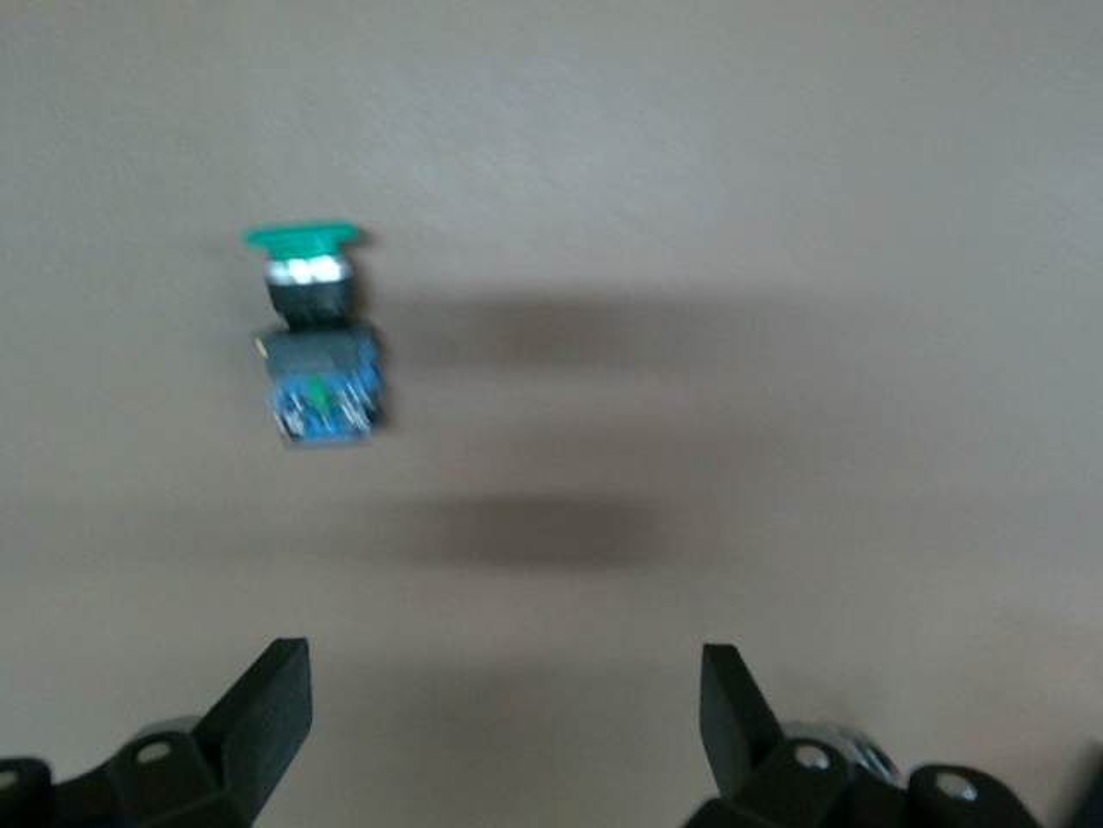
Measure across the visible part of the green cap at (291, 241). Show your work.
True size ≈ 4.0 cm
Edges: (250, 245), (360, 236)
Apparent size = √((360 − 250)² + (245 − 236)²) = 110 px
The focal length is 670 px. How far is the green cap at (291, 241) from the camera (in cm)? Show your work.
Depth = focal length × true size ÷ apparent size = 670 × 4.0 ÷ 110 = 24.4 cm
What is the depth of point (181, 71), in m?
0.24
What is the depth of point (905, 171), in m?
0.25
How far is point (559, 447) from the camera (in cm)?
28.0
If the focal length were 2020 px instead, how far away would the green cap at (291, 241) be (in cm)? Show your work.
Depth = focal length × true size ÷ apparent size = 2020 × 4.0 ÷ 110 = 73.5 cm
